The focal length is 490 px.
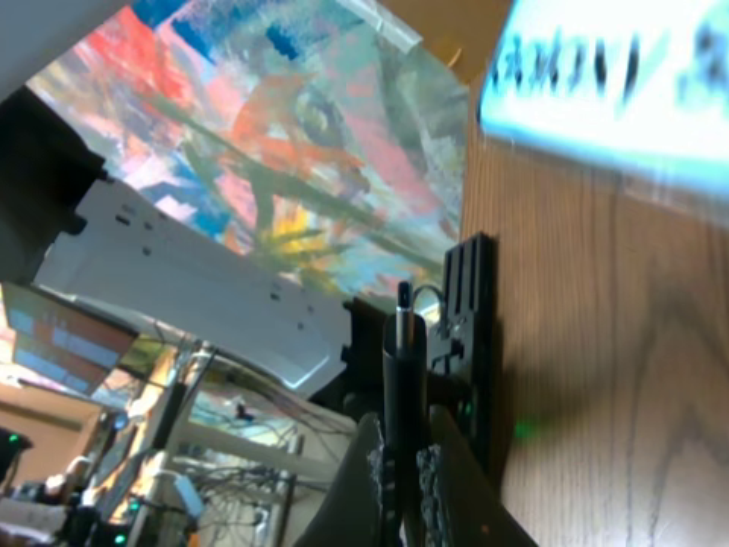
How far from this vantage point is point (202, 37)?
827 mm

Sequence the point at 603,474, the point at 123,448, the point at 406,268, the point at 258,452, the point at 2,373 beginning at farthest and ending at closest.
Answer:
the point at 2,373 > the point at 123,448 > the point at 258,452 > the point at 406,268 > the point at 603,474

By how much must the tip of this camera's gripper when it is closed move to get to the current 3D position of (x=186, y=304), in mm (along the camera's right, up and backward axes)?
(-114, 15, -214)

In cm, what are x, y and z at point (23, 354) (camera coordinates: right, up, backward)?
(-128.8, -30.7, -192.1)

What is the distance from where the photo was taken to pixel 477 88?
0.77 m

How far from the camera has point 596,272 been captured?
40.8 centimetres

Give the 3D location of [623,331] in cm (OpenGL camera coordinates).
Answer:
(19.7, -4.4, -36.3)

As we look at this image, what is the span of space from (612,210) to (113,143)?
104.7 centimetres

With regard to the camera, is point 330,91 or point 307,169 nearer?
point 330,91

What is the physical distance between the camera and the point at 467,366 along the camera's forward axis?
0.45m

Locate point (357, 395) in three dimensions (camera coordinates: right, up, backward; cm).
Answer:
(-0.5, -9.2, -37.1)

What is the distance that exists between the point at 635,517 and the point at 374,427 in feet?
0.98

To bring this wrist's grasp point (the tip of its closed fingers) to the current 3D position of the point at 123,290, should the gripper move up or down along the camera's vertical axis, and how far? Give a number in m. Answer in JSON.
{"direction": "up", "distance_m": 0.024}

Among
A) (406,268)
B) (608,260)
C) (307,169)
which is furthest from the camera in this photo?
(406,268)

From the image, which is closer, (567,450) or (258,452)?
(567,450)

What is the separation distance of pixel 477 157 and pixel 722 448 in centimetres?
47.0

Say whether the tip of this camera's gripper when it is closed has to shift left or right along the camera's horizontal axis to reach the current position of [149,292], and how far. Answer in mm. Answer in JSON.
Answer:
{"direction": "left", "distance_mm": 132}

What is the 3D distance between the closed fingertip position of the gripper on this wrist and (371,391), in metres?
0.28

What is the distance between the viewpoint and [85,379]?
200.9 cm

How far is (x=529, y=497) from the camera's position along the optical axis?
0.37 m

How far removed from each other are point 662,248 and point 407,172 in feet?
2.27

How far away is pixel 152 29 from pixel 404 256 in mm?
727

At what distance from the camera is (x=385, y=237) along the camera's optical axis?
47.93 inches

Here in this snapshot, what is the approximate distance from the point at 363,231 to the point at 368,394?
858 millimetres

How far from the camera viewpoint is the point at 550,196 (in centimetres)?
50.1

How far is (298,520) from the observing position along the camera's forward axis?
2286 millimetres
